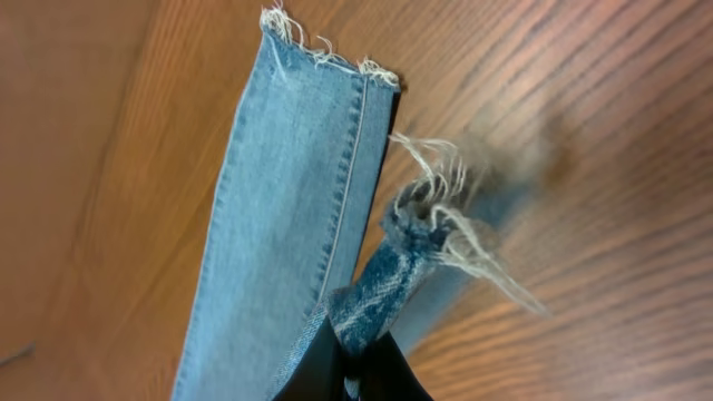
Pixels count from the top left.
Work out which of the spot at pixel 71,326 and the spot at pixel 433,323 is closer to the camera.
The spot at pixel 433,323

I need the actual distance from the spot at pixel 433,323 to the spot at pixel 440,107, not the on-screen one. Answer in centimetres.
14.7 centimetres

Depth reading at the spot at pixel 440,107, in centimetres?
21.7 centimetres

